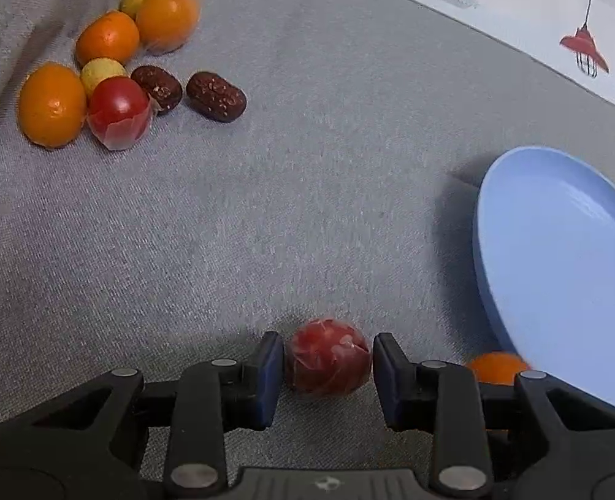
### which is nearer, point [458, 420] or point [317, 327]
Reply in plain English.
Going with point [458, 420].

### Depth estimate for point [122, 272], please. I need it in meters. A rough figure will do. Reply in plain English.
I'd say 0.18 m.

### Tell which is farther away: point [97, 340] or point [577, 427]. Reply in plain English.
Point [97, 340] is more distant.

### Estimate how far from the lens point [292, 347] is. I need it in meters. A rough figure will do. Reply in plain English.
Depth: 0.15 m.

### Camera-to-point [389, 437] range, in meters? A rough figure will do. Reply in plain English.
Its depth is about 0.17 m.

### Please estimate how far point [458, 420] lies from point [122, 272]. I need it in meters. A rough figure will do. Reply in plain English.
Roughly 0.14 m in a straight line.

